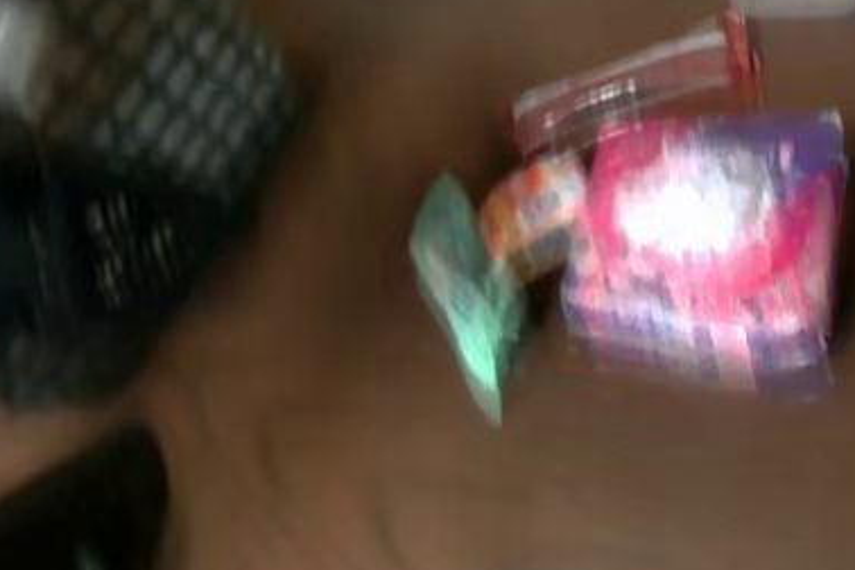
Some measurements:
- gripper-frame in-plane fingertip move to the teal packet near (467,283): left: 2.8 centimetres, then down: 14.8 centimetres
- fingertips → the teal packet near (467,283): 32.2 centimetres
